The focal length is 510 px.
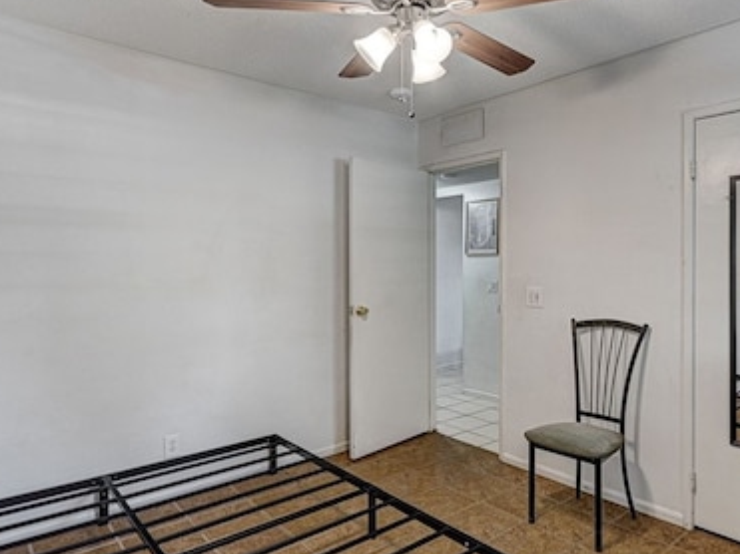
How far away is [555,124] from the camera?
9.64ft

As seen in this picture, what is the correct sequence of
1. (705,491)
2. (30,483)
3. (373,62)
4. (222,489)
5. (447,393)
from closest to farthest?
(373,62), (705,491), (30,483), (222,489), (447,393)

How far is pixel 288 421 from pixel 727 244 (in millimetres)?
2706

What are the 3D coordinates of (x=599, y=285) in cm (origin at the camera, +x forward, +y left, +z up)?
(272, -130, -5)

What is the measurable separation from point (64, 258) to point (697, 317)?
10.1 ft

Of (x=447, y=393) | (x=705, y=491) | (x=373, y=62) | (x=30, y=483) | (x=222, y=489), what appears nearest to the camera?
(x=373, y=62)

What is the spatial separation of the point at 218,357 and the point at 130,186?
1047 millimetres

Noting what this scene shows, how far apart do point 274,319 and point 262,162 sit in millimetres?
982

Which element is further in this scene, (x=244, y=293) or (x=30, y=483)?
(x=244, y=293)

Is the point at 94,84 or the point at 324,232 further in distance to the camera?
the point at 324,232

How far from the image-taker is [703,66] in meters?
2.22

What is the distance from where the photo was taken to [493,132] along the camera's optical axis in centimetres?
334

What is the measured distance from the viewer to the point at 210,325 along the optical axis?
3142 mm

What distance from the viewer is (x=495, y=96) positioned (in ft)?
10.8

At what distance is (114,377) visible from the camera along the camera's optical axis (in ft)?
9.40

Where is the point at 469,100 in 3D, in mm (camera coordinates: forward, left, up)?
(3421, -704, 1212)

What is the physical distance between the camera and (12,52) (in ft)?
8.56

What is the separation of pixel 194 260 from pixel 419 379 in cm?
179

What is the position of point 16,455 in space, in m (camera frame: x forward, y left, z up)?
(2.65, 1.57, -0.81)

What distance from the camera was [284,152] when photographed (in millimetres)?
3383

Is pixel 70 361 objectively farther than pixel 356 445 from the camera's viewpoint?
No

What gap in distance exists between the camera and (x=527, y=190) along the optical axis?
313 centimetres

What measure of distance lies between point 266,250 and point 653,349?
232 cm
